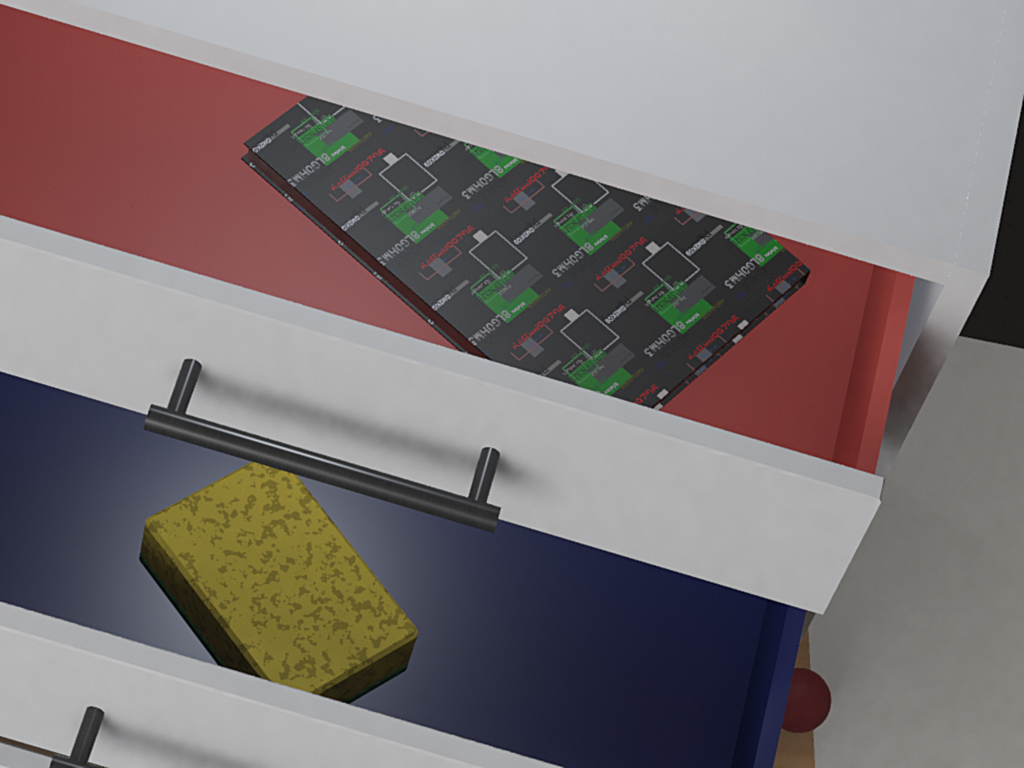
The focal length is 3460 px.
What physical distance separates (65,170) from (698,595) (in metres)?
0.343

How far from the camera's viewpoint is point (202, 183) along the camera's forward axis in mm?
1505

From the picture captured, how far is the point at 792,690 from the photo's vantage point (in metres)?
1.919

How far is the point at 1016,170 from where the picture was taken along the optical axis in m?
3.197

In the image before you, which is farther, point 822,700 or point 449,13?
point 822,700

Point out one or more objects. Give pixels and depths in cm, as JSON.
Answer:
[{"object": "ball", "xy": [806, 702], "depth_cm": 191.7}, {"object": "sponge", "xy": [276, 586], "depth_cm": 149.2}]

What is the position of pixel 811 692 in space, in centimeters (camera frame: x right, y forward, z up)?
(16.6, 191.9, -17.1)

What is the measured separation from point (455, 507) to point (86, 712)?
0.183m

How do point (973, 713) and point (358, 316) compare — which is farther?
point (973, 713)

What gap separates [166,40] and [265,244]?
118 millimetres

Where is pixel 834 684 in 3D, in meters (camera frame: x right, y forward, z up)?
(0.183, 1.967, -0.171)

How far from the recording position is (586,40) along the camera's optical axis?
1.445 m

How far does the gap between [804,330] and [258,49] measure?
0.916ft

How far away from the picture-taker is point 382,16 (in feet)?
4.699

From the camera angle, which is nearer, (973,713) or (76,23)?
(76,23)

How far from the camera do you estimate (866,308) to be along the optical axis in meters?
1.523

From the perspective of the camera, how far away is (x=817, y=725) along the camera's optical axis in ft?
6.325

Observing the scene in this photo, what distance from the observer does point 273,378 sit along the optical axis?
139.4cm
